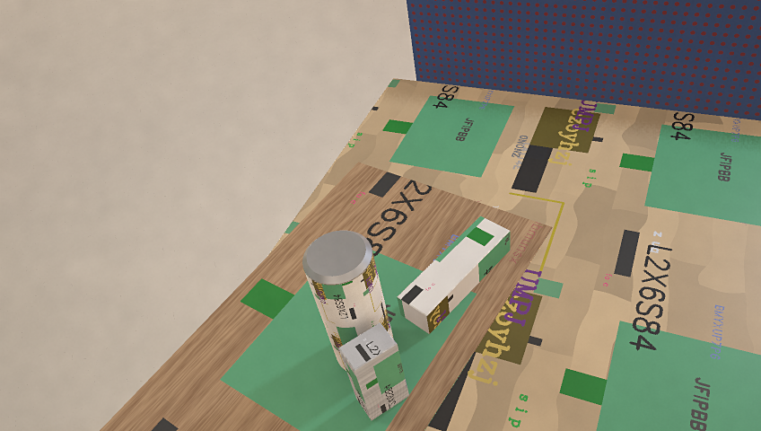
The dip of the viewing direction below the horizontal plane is 44°.
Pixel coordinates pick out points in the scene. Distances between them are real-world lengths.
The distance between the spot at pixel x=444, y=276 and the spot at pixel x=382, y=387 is 12.5 cm.
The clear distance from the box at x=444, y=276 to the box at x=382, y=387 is 5.0 cm.
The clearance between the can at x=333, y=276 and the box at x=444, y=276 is 2.2 cm.
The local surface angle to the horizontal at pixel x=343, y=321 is 90°.
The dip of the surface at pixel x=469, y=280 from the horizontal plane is 90°.
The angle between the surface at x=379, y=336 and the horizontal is 0°.
